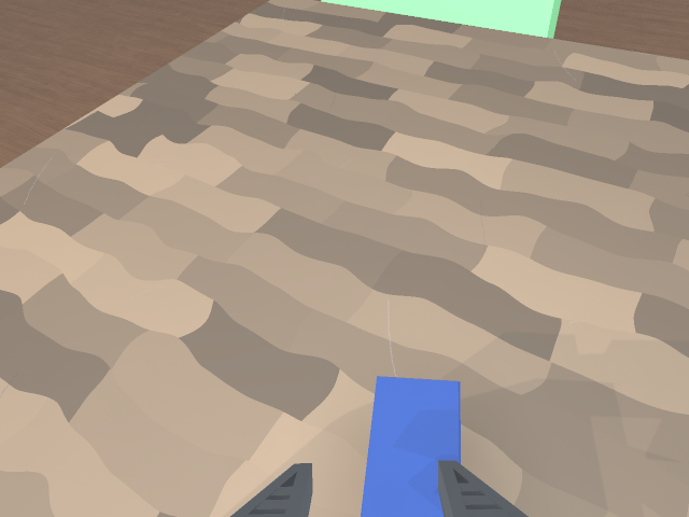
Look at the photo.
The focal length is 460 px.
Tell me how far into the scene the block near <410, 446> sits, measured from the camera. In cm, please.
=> ~14.1 cm
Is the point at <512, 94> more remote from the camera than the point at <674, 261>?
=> yes
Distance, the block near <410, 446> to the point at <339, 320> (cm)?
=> ~8.9 cm
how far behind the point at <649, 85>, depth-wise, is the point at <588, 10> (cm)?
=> ~196.1 cm
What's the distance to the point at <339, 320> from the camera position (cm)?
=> ~22.3 cm
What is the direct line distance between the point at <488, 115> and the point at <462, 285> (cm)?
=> ~15.0 cm
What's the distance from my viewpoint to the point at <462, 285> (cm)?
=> ~22.6 cm
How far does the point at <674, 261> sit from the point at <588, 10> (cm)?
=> ~264.9 cm
